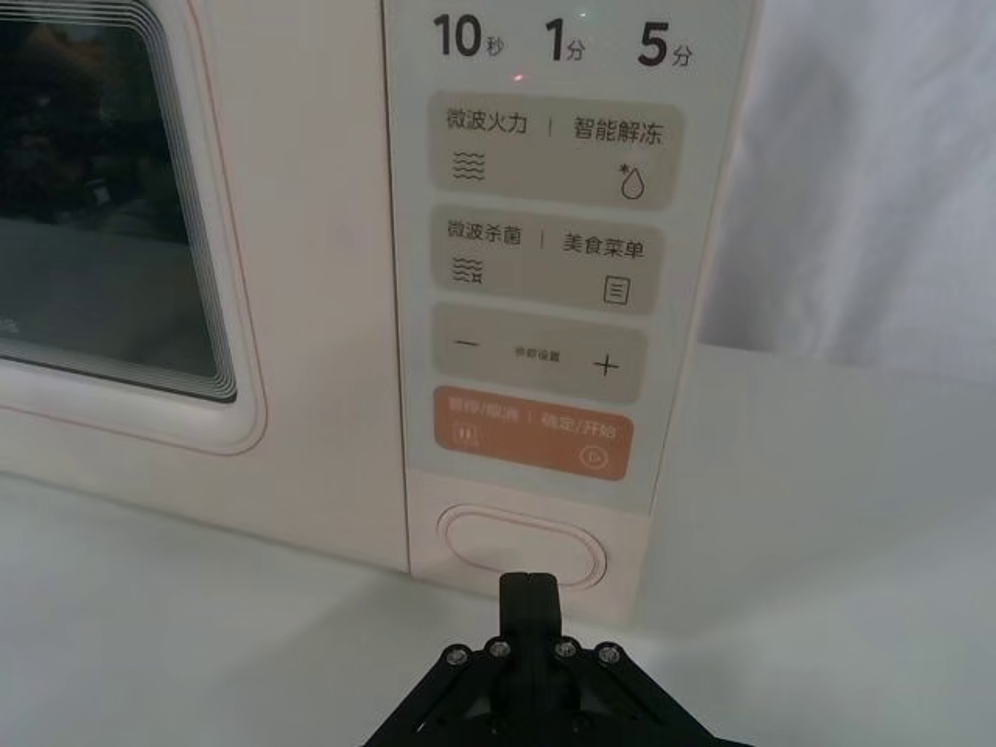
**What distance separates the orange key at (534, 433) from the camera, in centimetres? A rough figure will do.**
18 cm

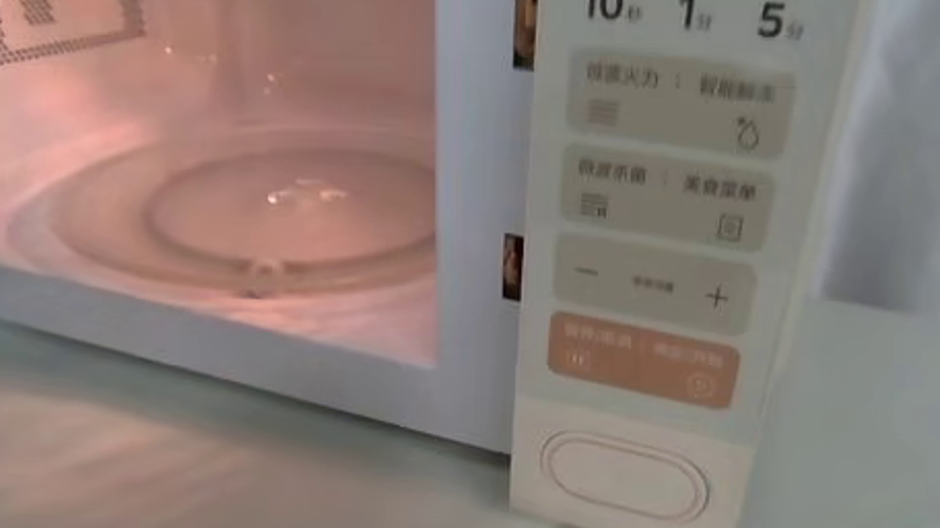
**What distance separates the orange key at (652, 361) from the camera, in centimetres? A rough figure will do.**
25 cm

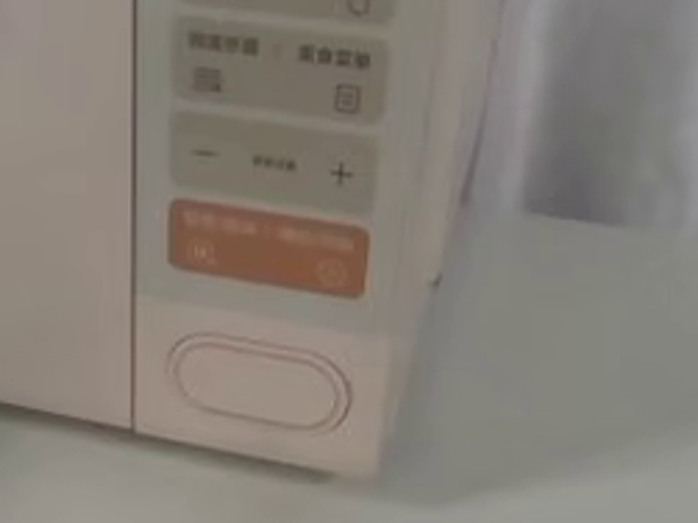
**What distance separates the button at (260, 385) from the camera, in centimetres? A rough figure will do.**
34 cm

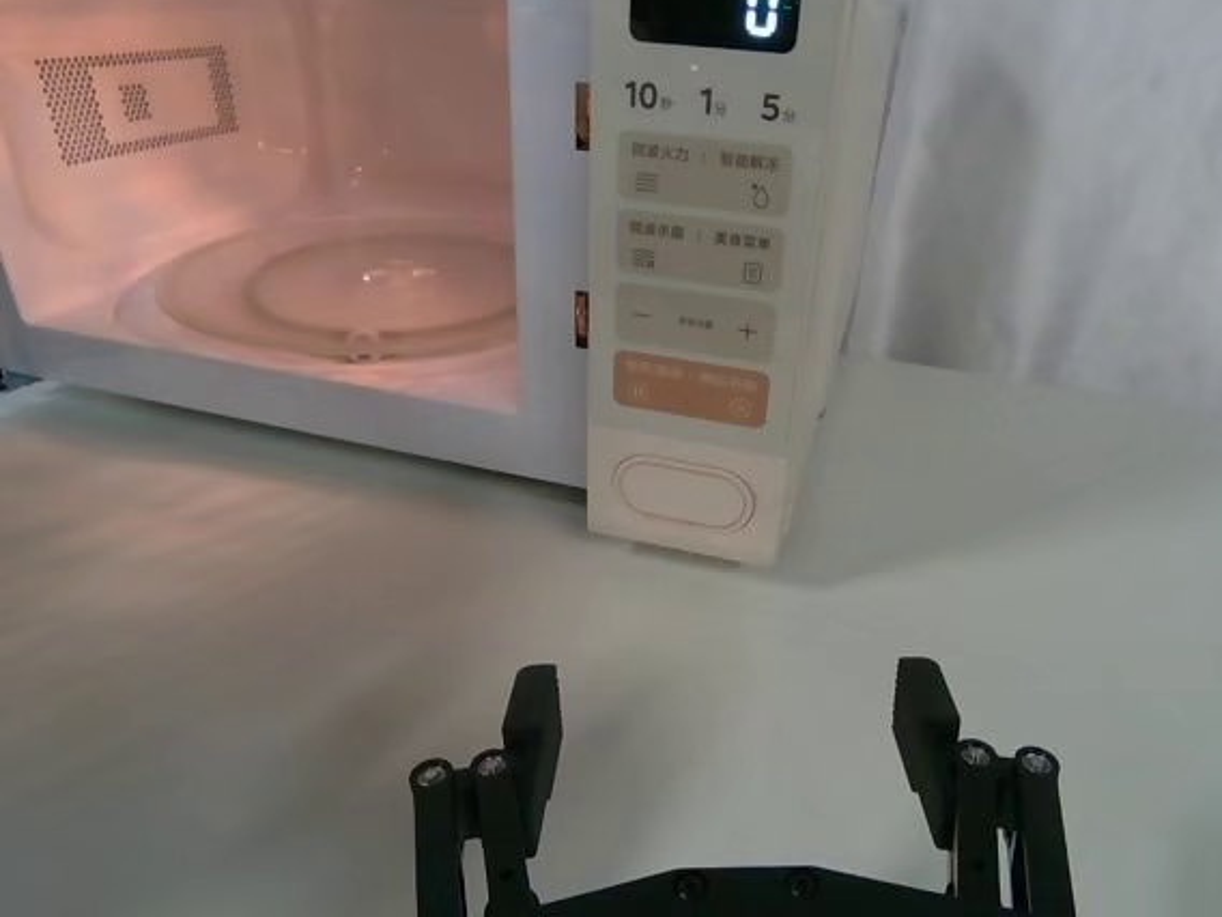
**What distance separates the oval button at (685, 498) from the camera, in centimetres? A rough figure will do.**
34 cm

